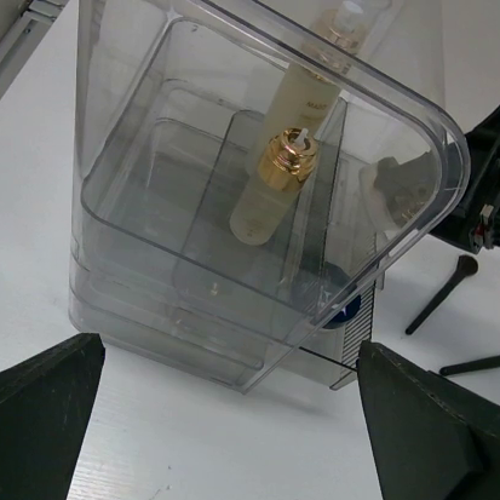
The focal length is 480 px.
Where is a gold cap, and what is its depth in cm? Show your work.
Position in the image: (287, 162)
Endpoints: (275, 188), (304, 129)
Apparent span = sqrt((304 - 275)^2 + (188 - 129)^2) = 66 px
True span: about 4.7 cm
Distance from the camera = focal length * true span / apparent span = 480 * 4.7 / 66 = 34.2 cm
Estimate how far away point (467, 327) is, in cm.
57.6
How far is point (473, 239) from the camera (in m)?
0.398
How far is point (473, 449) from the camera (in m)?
0.074
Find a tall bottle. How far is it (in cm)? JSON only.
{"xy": [303, 99], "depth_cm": 34.2}
